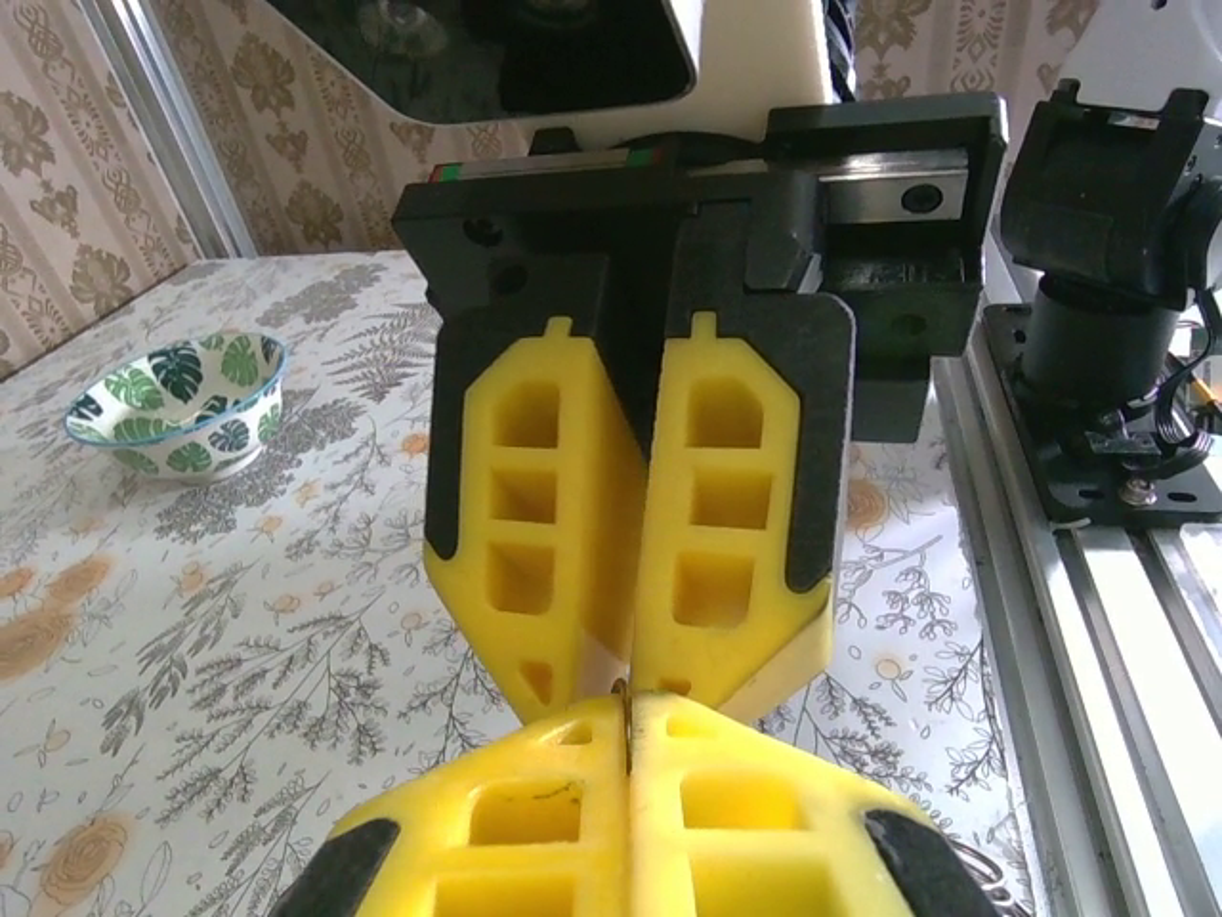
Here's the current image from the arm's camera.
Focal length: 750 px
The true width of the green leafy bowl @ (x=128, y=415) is 118 millimetres.
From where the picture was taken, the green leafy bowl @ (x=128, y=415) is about 452 millimetres away.
